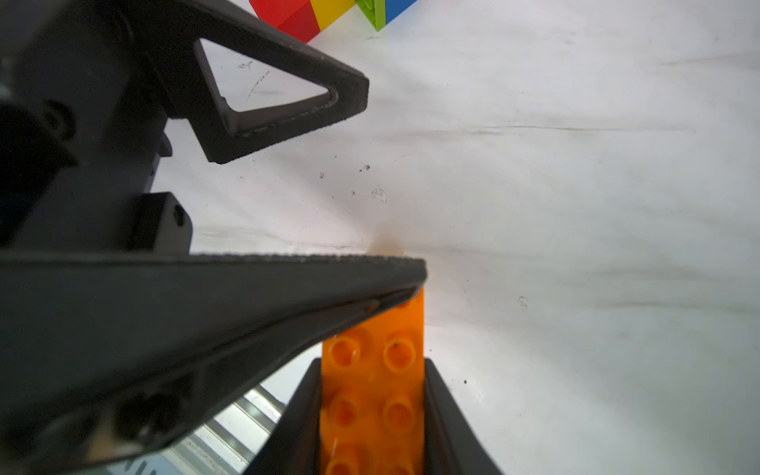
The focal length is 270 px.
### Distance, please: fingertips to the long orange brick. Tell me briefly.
Around 2.0cm to the long orange brick.

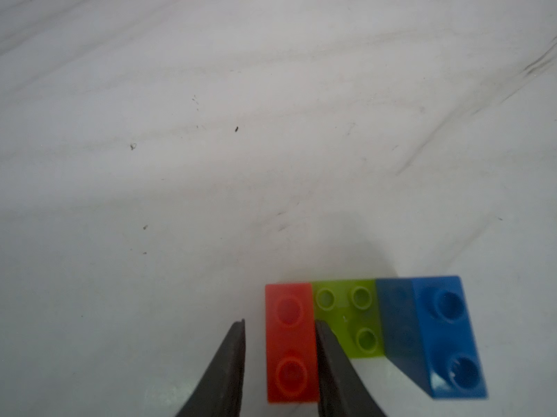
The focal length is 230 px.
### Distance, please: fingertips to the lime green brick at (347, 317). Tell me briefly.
Around 3.1cm to the lime green brick at (347, 317).

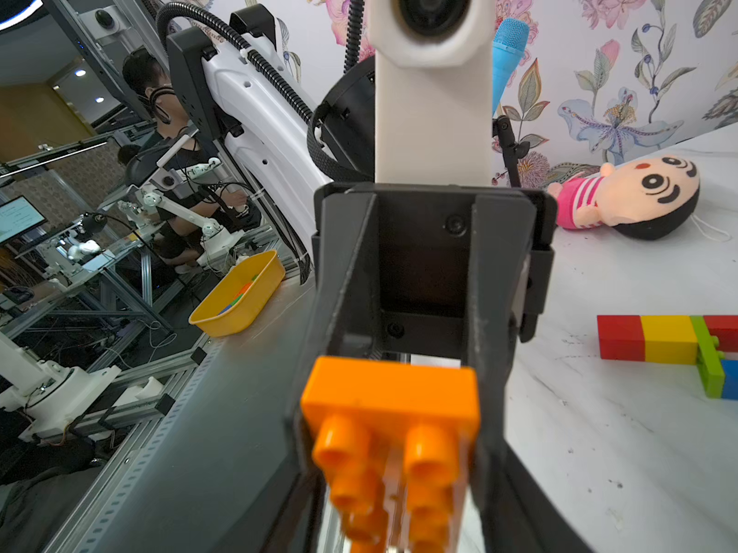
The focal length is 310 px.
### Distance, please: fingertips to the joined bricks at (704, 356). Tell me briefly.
Around 31.8cm to the joined bricks at (704, 356).

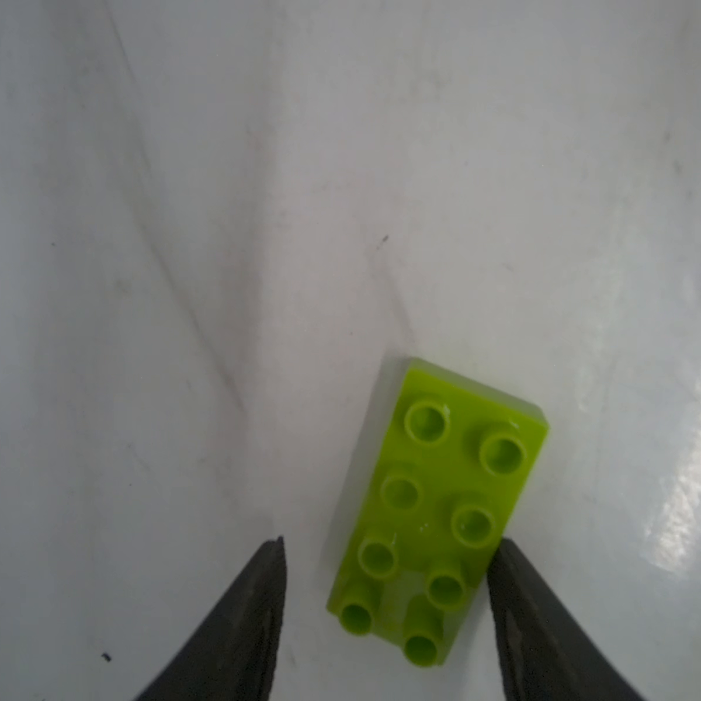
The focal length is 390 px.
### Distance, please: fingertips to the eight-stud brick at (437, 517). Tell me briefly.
Around 2.1cm to the eight-stud brick at (437, 517).

